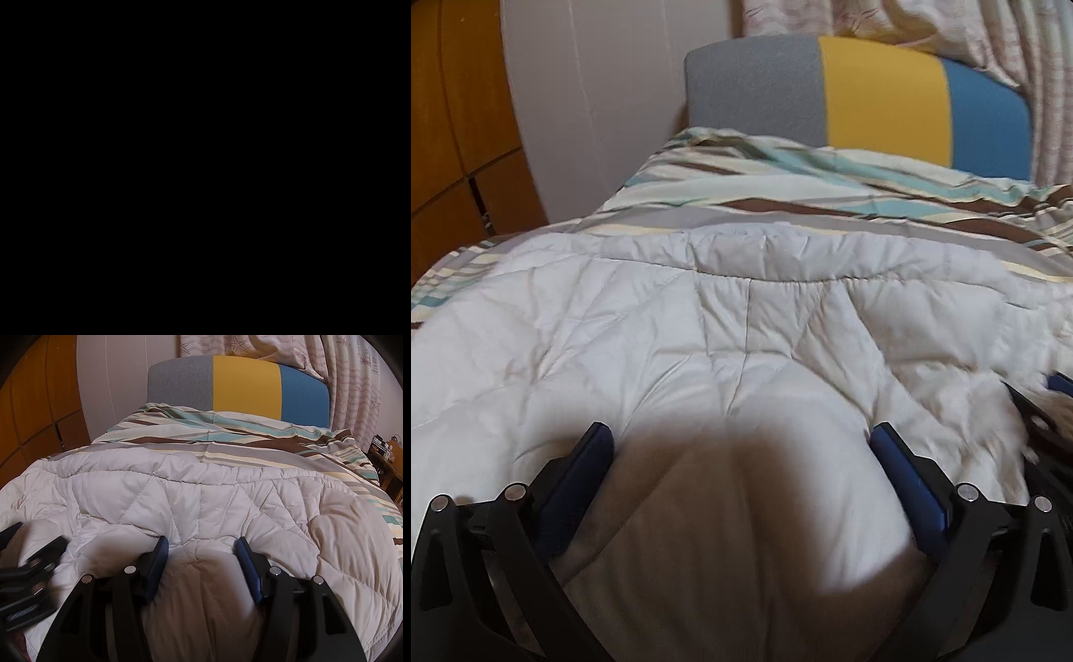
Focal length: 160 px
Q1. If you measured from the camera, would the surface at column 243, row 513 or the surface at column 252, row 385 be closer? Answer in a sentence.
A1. The nearer one is the surface at column 243, row 513.

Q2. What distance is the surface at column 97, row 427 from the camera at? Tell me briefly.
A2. Approximately 1197mm.

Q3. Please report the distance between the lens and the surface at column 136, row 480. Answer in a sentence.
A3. That's 107mm.

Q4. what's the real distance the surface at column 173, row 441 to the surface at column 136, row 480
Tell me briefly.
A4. 289mm

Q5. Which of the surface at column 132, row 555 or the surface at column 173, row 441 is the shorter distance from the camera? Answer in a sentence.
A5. The surface at column 132, row 555 is nearer.

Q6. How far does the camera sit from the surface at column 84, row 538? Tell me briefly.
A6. Looks like 86mm.

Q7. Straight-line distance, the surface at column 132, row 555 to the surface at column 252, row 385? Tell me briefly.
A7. 913mm or so.

